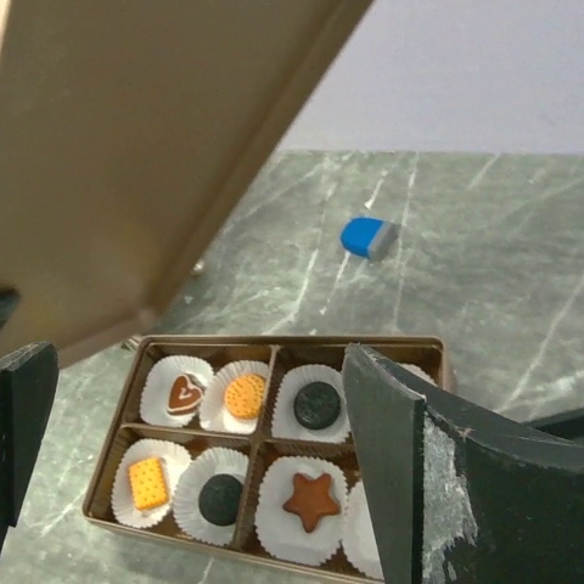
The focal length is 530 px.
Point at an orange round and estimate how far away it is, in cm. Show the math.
Position in the image: (243, 392)
Opposite edges: (238, 418), (249, 374)
Size in the image = sqrt((249 - 238)^2 + (418 - 374)^2) = 45 px
Physical size: about 4.8 cm
Depth = focal length * physical size / size in the image = 530 * 4.8 / 45 = 56.5 cm
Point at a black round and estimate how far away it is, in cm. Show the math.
Position in the image: (223, 489)
Opposite edges: (220, 475), (220, 524)
Size in the image = 524 - 475 = 49 px
Physical size: about 4.3 cm
Depth = focal length * physical size / size in the image = 530 * 4.3 / 49 = 46.5 cm
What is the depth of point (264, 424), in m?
0.483
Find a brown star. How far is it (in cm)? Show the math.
Position in the image: (312, 504)
Opposite edges: (295, 474), (323, 516)
Size in the image = sqrt((323 - 295)^2 + (516 - 474)^2) = 50 px
Physical size: about 4.1 cm
Depth = focal length * physical size / size in the image = 530 * 4.1 / 50 = 43.5 cm
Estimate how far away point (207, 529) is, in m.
0.478
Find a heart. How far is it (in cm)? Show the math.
Position in the image: (186, 389)
Opposite edges: (176, 414), (194, 377)
Size in the image = sqrt((194 - 176)^2 + (414 - 377)^2) = 41 px
Physical size: about 4.4 cm
Depth = focal length * physical size / size in the image = 530 * 4.4 / 41 = 56.9 cm
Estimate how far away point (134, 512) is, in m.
0.522
